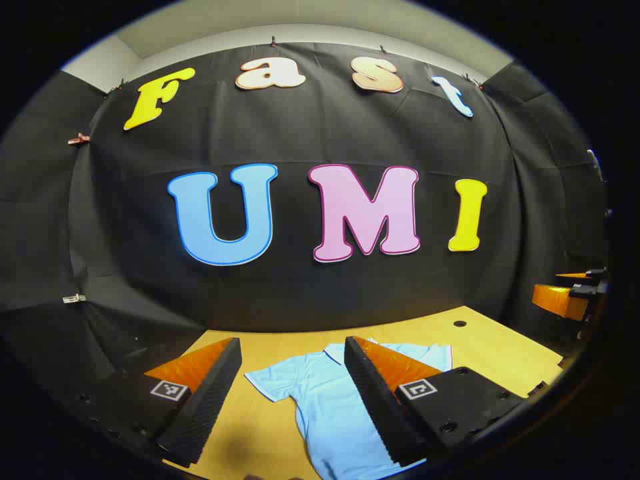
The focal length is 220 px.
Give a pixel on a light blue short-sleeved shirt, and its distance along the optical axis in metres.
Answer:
(333, 406), 0.331 metres

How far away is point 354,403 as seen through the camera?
0.338 meters

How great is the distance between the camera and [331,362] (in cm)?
51.8

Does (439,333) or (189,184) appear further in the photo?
(439,333)

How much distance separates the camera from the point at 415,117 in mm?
584

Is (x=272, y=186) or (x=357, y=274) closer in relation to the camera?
(x=272, y=186)

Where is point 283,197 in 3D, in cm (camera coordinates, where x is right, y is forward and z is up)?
(-9.5, 56.1, 13.1)

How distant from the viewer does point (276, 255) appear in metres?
0.587

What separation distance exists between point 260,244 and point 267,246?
0.83 inches

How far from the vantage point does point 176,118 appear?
478 millimetres

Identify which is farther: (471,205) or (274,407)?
(471,205)

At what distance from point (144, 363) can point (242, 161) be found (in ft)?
2.979

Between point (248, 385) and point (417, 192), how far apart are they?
2.577ft

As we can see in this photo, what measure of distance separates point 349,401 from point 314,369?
0.538 ft

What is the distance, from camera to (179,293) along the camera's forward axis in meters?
0.561

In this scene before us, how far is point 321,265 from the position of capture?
61.5 cm

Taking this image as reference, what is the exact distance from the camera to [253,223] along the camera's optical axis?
0.556 metres

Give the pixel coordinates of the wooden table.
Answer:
(486, 343)

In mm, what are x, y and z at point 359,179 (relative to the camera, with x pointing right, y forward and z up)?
(114, 589, 194)
